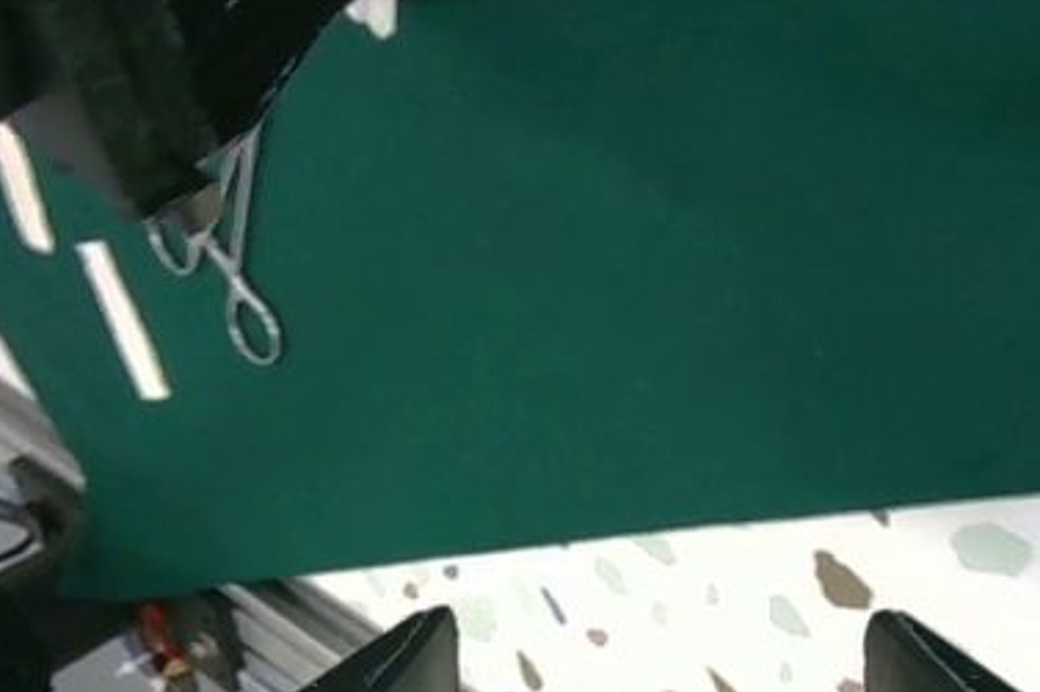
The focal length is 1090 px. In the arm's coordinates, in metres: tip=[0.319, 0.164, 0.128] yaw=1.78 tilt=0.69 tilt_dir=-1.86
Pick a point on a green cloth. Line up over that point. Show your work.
Green cloth: at (779, 172)
Spot straight below the gripper: (989, 347)
Gap right in the picture ≈ -0.053 m
Gap up in the picture ≈ 0.028 m
Picture right, in the arm's axes = (cos(yaw), sin(yaw)) = (cos(1.78), sin(1.78)) = (-0.208, 0.978)
Picture up, in the arm's axes = (-sin(yaw), cos(yaw)) = (-0.978, -0.208)
Move = gap right × picture right + gap up × picture up = -0.053 × (-0.208, 0.978) + 0.028 × (-0.978, -0.208) = (-0.016, -0.058) m
New position = tip + move = (0.319, 0.164) + (-0.016, -0.058) = (0.303, 0.106) m
Distance to move = √((-0.016)² + (-0.058)²) = 0.060 m
Lined up already (within 0.02 m)? 0.060 ≥ 0.02, so no
